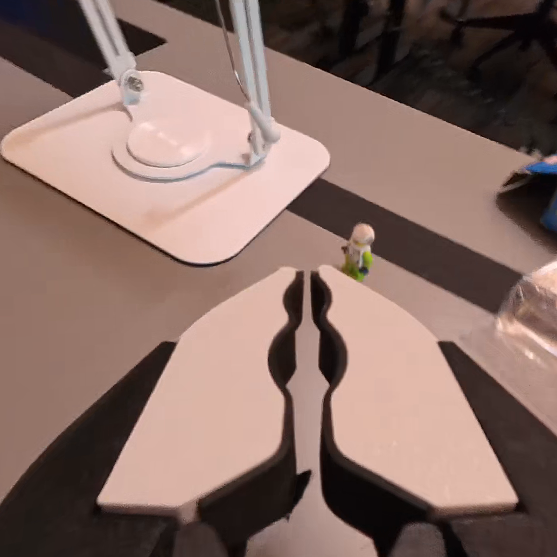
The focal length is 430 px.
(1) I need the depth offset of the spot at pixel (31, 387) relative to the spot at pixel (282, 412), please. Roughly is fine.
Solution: Subtracting the depth of the spot at pixel (282, 412) from that of the spot at pixel (31, 387) gives 158 mm.
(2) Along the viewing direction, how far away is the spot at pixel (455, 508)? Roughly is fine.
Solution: Relative to the camera, the spot at pixel (455, 508) sits at a depth of 60 mm.
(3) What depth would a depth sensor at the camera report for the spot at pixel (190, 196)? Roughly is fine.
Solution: In this image, the depth of the spot at pixel (190, 196) is roughly 329 mm.
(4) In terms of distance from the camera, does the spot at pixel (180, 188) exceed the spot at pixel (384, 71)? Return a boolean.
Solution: false
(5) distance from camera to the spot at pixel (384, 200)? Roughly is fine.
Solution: Seen from the camera, the spot at pixel (384, 200) lies at a depth of 336 mm.
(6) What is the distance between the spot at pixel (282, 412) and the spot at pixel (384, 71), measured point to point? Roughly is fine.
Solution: In the real scene, the spot at pixel (282, 412) and the spot at pixel (384, 71) are separated by 2109 mm, point to point.
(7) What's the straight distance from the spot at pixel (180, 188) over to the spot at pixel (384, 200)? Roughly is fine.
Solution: The Euclidean distance from the spot at pixel (180, 188) to the spot at pixel (384, 200) measures 156 mm.
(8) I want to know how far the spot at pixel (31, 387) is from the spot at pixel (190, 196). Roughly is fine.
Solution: The distance separating the spot at pixel (31, 387) and the spot at pixel (190, 196) is roughly 164 mm.
